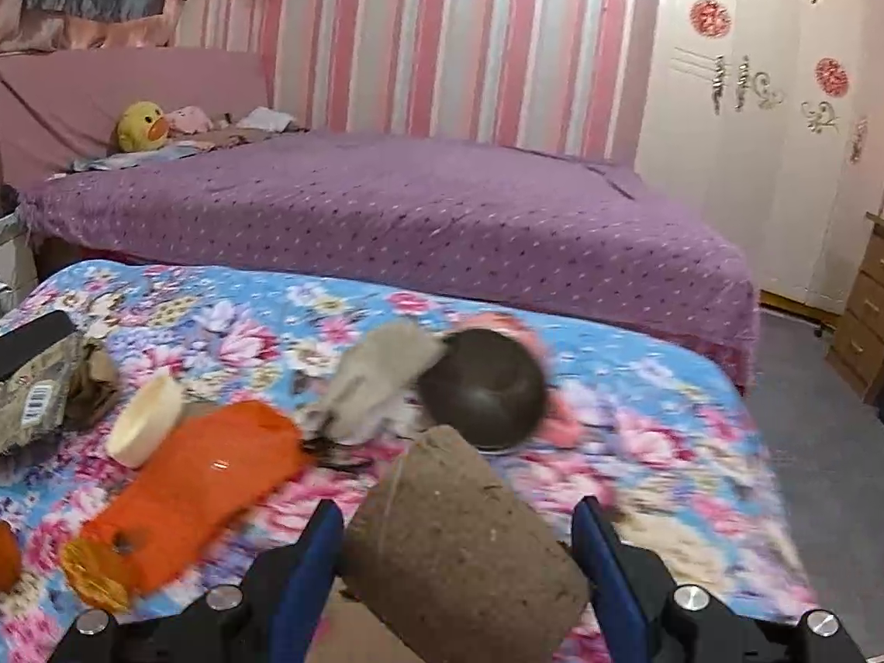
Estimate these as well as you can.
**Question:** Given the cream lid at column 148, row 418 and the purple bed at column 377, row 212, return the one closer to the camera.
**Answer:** the cream lid

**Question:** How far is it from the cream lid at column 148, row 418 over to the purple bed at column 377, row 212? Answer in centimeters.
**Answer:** 78.4 cm

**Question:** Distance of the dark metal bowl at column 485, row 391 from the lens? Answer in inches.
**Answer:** 11.9 in

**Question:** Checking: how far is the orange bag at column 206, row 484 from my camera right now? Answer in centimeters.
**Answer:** 21.0 cm

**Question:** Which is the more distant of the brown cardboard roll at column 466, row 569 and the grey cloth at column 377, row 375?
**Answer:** the grey cloth

